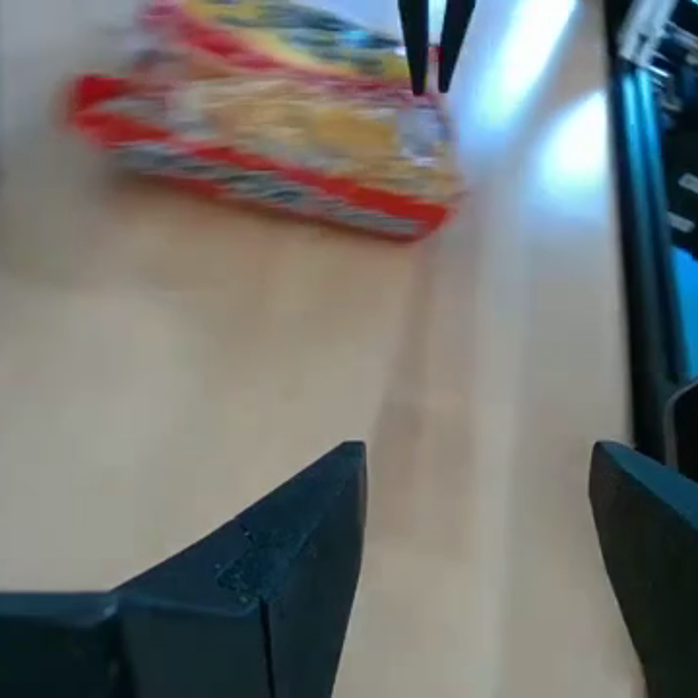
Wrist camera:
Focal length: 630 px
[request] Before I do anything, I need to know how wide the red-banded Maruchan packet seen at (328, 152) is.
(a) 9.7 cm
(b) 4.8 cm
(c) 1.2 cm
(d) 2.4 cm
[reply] (b) 4.8 cm
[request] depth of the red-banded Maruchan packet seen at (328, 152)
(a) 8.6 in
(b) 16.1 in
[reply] (a) 8.6 in
